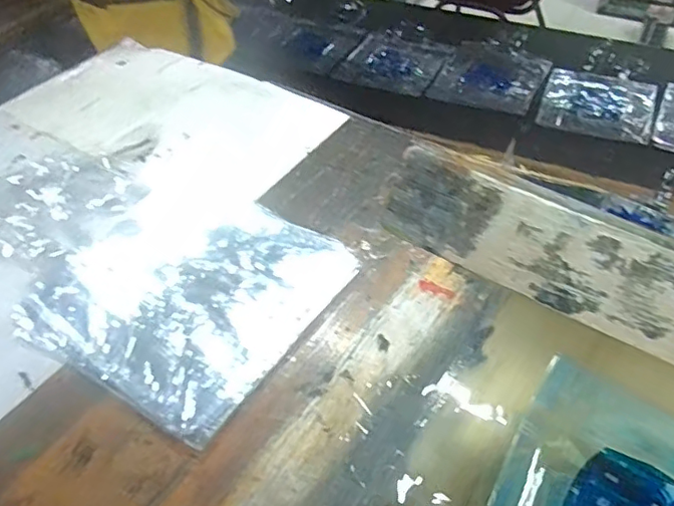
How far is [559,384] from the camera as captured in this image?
1.623ft

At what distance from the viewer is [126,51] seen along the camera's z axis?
98.6cm

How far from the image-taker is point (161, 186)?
29.01 inches

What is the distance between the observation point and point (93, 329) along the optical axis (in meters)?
0.595

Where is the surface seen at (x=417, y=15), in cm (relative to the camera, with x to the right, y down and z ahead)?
(23.6, -69.1, 164.0)

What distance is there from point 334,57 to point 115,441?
4.274ft

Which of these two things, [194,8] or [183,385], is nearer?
[183,385]

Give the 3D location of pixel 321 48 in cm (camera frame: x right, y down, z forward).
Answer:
(-4.3, -58.2, 162.6)

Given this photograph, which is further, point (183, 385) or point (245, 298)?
point (245, 298)

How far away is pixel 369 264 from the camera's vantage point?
2.055 ft

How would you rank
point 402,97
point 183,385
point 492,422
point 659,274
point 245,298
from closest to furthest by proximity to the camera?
point 659,274
point 492,422
point 183,385
point 245,298
point 402,97

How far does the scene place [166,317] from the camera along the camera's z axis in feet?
1.969

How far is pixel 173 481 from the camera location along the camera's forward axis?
1.607ft

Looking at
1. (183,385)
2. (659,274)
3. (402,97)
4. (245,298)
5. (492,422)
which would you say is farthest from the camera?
(402,97)

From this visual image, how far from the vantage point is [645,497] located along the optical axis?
43.2 cm

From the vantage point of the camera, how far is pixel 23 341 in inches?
23.38

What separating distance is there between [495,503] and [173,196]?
50.7cm

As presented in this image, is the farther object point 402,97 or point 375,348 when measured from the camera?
point 402,97

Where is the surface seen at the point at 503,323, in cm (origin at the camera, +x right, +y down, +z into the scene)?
(16.7, 7.1, 55.5)

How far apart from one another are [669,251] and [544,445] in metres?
0.336

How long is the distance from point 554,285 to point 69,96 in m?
0.887

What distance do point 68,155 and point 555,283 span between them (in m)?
0.717

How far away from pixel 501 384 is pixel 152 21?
975 millimetres
